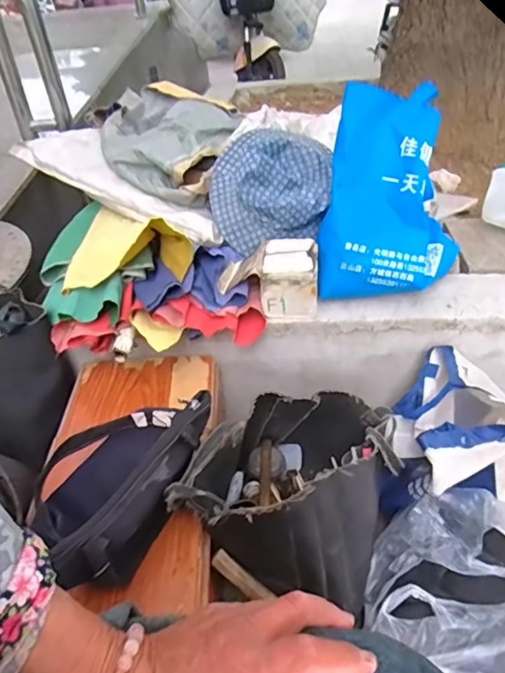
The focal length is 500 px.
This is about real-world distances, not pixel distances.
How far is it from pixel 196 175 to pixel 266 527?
684mm

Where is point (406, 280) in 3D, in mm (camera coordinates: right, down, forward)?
(257, -93, 842)

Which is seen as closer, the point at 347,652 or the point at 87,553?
the point at 347,652

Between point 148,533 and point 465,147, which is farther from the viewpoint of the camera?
point 465,147

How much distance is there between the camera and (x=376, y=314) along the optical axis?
2.861 feet

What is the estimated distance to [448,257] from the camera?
891 millimetres

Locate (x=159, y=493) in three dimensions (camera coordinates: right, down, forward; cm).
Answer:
(-11.6, 19.6, 62.9)

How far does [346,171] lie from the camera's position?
0.810 metres

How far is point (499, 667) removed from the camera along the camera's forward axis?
0.609m

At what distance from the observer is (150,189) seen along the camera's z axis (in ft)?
3.344

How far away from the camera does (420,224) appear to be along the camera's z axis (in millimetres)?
831

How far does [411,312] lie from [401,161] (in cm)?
24.9

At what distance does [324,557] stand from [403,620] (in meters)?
0.134

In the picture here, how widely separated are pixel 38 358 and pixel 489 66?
132.6 cm

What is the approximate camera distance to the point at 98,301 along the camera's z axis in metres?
0.894

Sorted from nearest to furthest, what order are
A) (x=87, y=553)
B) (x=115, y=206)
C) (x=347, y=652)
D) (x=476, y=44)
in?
(x=347, y=652), (x=87, y=553), (x=115, y=206), (x=476, y=44)

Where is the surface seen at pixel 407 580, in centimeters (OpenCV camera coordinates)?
(21.1, 33.3, 68.8)

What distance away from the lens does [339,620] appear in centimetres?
32.1

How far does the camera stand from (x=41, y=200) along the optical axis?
156.8 centimetres

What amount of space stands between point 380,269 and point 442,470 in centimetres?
33.5

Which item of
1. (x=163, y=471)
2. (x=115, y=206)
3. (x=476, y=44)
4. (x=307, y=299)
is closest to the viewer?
(x=163, y=471)

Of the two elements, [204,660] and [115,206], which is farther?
[115,206]

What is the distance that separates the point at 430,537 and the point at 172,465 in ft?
1.247
